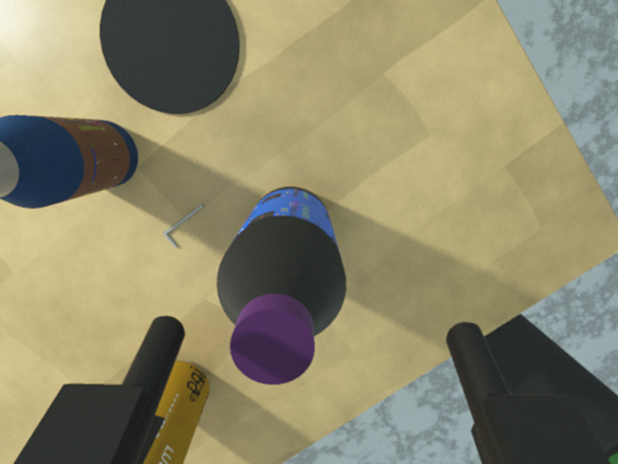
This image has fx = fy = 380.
What's the distance to the surface at 325,407 from the camera position? Write numbers in words.

fourteen inches

how far apart the coaster near 170,50 and the hex key near 180,222
Write numbers in words.

five inches

Of the hex key near 180,222 and the bottle near 281,272, which is a longer way from the camera?

the hex key

Along the viewing direction, how far away is the surface at 20,14? Write numbers in words.

ten inches

So how far away from us is the coaster near 170,50 in this picture? Write numbers in words.

eleven inches

8.7 inches: is the can near 178,414 farther than that from the camera? True or false?

true

Quick one: how much further out is the surface at 2,107 than the surface at 331,289? Write numbers in words.

four inches

